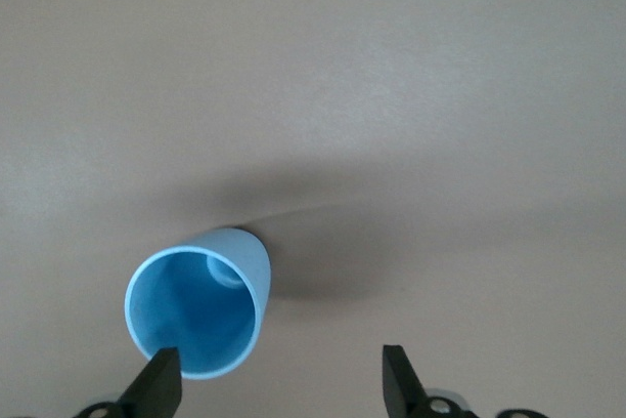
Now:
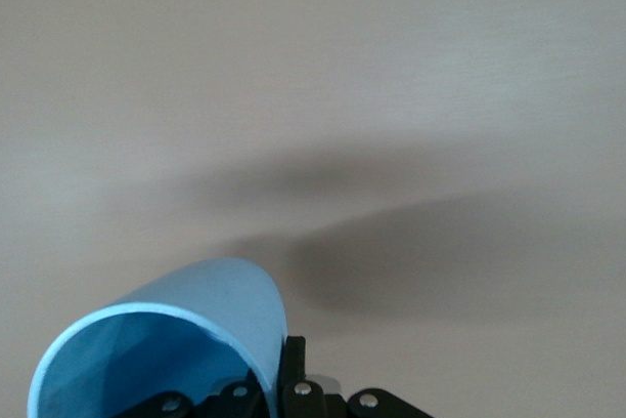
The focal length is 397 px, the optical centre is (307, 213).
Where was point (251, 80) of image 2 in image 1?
[126, 107]
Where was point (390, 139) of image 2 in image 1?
[230, 153]
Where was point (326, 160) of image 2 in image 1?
[185, 167]
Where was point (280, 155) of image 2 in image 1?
[151, 164]
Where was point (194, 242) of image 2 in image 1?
[86, 233]
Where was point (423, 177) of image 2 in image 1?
[255, 180]
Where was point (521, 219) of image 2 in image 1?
[322, 209]
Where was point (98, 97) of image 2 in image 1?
[0, 117]
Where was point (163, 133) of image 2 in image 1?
[57, 146]
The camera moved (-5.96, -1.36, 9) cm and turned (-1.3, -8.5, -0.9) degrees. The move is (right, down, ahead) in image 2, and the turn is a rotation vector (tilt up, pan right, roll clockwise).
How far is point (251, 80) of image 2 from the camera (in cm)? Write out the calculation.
In image 1: (126, 107)
Lens distortion: small
Without the rotation = (126, 107) rotated by (1.3, 8.5, 0.9) degrees = (194, 101)
Disparity in x = 194 − 251 = -57 px
Pixels from centre = 194 − 307 = -113 px
Depth = (focal length × move right − pixels from centre × move ahead) / disparity = (397 × (-5.96) − (-113) × 9) / (-57) = (-2366.12 − (-1017)) / (-57) = -1349.12 / (-57) = 23.7 cm
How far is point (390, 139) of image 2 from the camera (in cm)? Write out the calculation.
In image 1: (230, 153)
Lens distortion: small
Without the rotation = (230, 153) rotated by (1.3, 8.5, 0.9) degrees = (291, 144)
Disparity in x = 291 − 390 = -99 px
Pixels from centre = 291 − 307 = -16 px
Depth = (focal length × move right − pixels from centre × move ahead) / disparity = (397 × (-5.96) − (-16) × 9) / (-99) = (-2366.12 − (-144)) / (-99) = -2222.12 / (-99) = 22.4 cm
